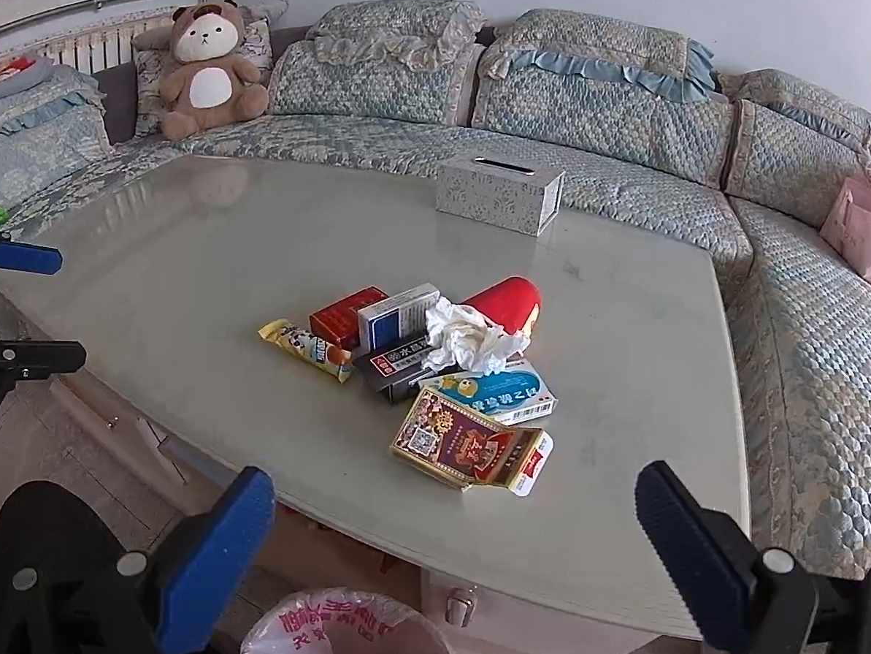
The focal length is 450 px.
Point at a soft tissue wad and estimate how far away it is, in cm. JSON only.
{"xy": [463, 338], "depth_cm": 40.6}
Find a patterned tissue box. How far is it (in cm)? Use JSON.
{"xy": [516, 196], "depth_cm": 66.7}
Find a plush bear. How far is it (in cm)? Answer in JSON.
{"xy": [212, 90], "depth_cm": 146.2}
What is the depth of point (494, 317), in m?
0.441
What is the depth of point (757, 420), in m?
0.650
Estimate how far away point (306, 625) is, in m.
0.446
